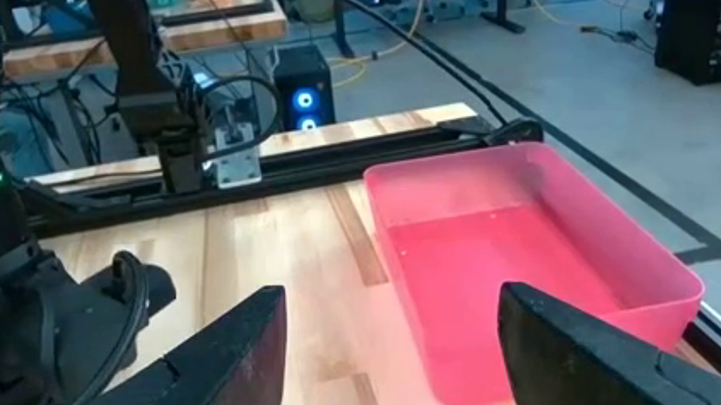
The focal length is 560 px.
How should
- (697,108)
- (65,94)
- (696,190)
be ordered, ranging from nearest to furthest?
1. (65,94)
2. (696,190)
3. (697,108)

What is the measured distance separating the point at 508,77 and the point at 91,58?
241.1cm

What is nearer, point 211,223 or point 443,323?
point 443,323

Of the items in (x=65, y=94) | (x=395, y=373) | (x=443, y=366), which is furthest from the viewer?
(x=65, y=94)

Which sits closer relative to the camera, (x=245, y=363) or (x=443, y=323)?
(x=245, y=363)

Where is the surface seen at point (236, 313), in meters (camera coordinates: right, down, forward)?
(-0.020, 0.018, 0.091)

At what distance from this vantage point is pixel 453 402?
1.244 feet

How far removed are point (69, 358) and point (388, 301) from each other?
10.77 inches

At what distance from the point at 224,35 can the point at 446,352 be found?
95.7 centimetres

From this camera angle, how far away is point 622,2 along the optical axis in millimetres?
4210

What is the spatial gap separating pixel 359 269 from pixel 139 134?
0.27 meters

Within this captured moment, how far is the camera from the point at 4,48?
0.29 m

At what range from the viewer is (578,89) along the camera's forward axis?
3.04 meters

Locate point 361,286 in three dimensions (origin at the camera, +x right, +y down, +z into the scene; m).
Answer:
(0.001, 0.078, 0.513)

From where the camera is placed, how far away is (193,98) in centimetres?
59.8

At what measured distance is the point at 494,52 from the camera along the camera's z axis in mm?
3791

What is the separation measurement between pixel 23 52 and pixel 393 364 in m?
1.58

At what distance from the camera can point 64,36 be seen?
1.65 metres

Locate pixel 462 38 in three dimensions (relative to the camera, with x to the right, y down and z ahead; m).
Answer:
(0.742, -1.195, 4.123)

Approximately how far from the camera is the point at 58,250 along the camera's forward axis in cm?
60.2

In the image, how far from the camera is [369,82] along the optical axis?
3288 millimetres

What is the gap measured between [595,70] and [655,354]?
11.653ft

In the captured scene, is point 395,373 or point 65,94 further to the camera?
point 65,94
